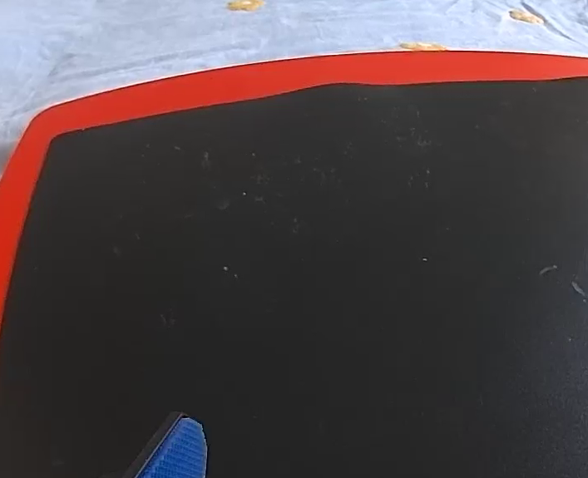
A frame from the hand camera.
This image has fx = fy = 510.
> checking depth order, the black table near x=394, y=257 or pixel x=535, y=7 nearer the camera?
The black table near x=394, y=257.
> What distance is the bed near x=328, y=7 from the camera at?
33.1 in.
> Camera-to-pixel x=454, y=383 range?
10.2 in.
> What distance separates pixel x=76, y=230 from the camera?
14.4 in.
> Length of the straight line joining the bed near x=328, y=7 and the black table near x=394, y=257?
26.1 in.
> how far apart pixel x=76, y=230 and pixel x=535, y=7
38.2 in.
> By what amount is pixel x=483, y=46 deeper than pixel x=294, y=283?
15.6 in.
